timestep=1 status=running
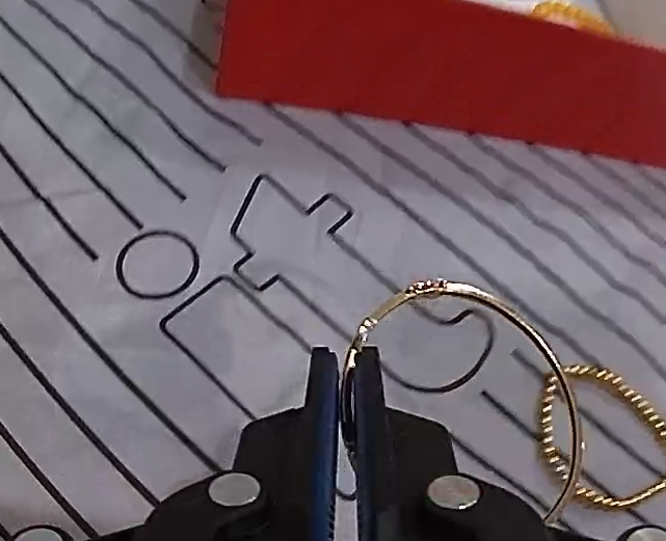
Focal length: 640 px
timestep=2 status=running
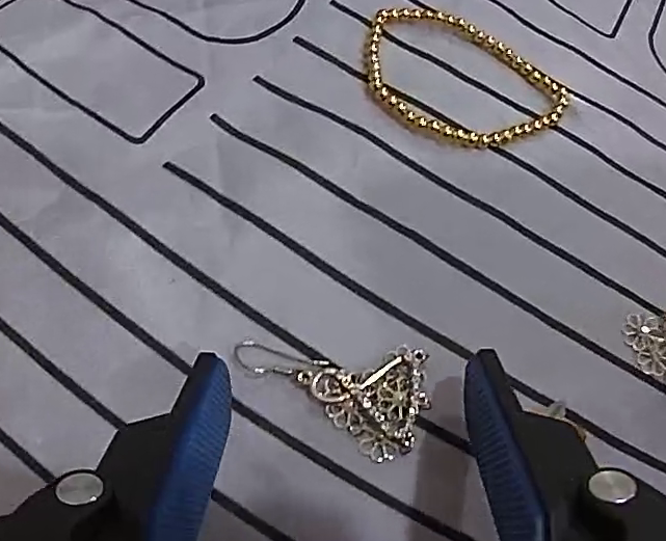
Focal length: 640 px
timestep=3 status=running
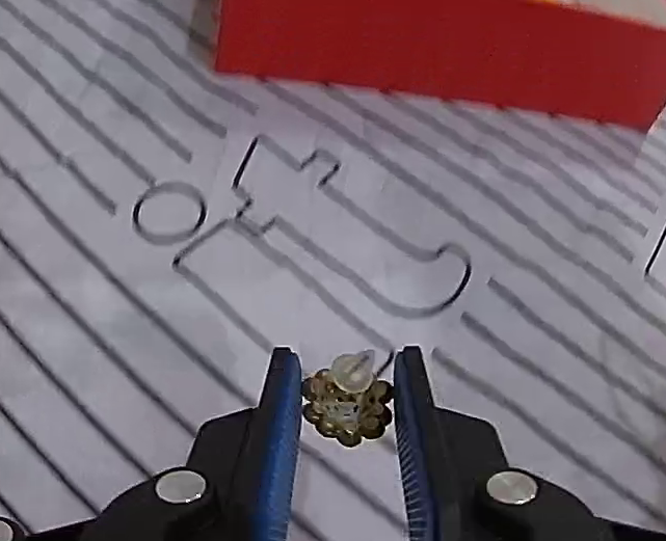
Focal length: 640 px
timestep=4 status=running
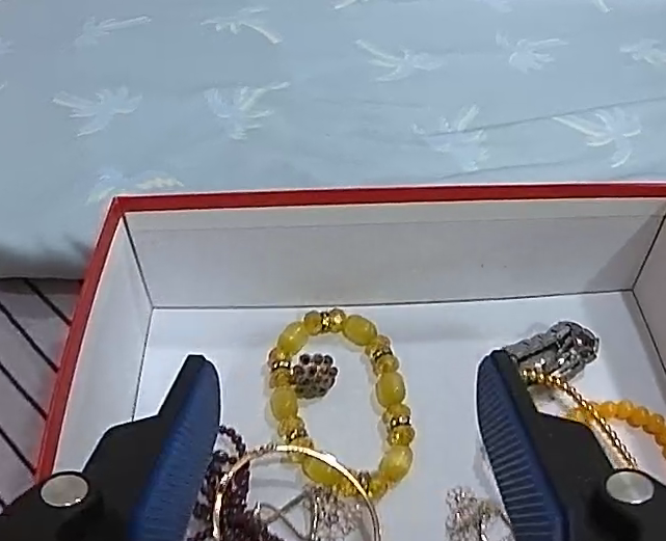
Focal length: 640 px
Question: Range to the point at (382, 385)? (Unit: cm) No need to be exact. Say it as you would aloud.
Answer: Twenty-four centimetres.

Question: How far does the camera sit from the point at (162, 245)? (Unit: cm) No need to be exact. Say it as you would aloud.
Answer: Twenty-five centimetres.

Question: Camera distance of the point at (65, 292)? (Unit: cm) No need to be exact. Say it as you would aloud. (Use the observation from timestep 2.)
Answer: Thirteen centimetres.

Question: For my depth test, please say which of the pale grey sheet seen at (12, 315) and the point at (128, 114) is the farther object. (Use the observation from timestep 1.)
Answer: The point at (128, 114).

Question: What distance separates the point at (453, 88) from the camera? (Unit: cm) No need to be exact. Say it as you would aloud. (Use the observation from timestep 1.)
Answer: Twenty-four centimetres.

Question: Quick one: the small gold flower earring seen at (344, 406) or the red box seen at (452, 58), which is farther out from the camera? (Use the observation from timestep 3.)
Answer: The red box.

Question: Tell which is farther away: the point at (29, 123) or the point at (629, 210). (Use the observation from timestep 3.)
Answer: The point at (629, 210).

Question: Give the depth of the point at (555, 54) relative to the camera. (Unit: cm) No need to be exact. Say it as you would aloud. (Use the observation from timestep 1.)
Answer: Twenty-two centimetres.

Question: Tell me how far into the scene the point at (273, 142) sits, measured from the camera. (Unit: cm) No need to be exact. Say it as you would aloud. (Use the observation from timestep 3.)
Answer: Twenty-five centimetres.

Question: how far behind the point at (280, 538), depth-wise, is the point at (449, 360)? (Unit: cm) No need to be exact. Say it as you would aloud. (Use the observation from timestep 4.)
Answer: Six centimetres.

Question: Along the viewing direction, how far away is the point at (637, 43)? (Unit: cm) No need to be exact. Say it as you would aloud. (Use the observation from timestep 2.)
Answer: Twenty centimetres.

